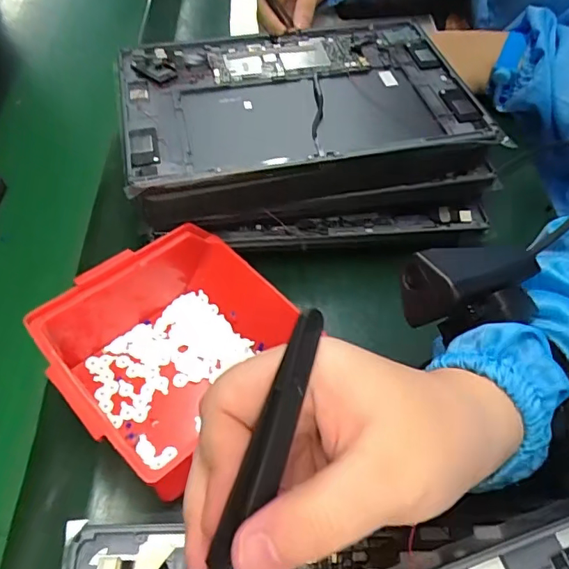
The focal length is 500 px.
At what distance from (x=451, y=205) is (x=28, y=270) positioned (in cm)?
81.0

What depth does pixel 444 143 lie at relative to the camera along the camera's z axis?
0.338 m

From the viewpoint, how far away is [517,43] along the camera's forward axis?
0.470 metres

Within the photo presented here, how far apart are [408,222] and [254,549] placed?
291 mm

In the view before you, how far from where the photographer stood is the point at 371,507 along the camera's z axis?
14.3cm

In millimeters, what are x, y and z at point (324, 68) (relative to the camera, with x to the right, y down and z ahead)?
(32, -169, 390)

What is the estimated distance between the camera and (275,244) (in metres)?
0.363

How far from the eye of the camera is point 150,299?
0.353 m

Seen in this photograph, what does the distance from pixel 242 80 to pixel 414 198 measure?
0.156 meters

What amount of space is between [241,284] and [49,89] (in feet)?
1.953

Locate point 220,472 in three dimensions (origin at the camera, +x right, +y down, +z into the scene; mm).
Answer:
(-20, 58, 153)

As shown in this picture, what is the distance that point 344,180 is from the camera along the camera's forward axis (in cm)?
34.0

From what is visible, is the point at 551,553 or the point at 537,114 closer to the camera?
the point at 551,553

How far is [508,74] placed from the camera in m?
0.458

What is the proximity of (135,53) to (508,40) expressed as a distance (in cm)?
34.5

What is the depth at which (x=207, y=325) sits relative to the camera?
0.344 metres

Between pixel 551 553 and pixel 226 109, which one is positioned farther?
pixel 226 109

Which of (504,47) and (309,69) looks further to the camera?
(504,47)

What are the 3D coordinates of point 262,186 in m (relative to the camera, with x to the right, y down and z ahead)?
(-0.014, -0.063, 0.324)

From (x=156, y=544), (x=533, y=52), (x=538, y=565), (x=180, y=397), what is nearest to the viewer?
(x=538, y=565)

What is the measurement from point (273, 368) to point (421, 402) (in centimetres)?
5.2

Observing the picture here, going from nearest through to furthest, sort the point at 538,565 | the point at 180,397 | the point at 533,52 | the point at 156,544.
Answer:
the point at 538,565, the point at 156,544, the point at 180,397, the point at 533,52

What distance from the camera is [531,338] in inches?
7.98
